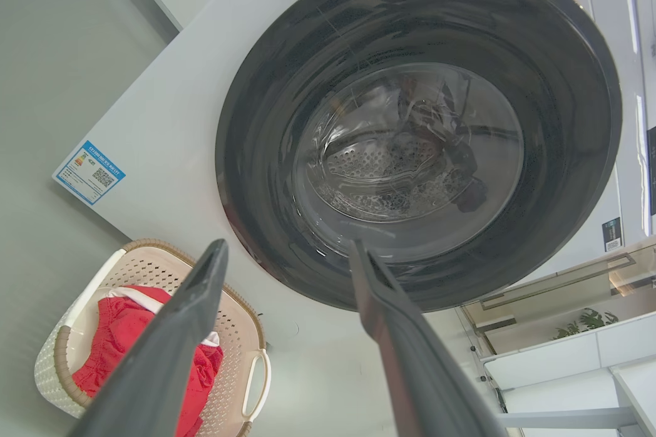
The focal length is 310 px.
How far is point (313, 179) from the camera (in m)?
0.437
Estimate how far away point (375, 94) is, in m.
0.354
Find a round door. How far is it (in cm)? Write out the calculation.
Position in the image: (255, 138)
Edges: (215, 155), (615, 155)
Size in the image = 615 - 215 = 400 px
Real size ≈ 44.7 cm
Distance = focal length · real size / size in the image = 310 · 44.7 / 400 = 34.6 cm
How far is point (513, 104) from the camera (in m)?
0.323
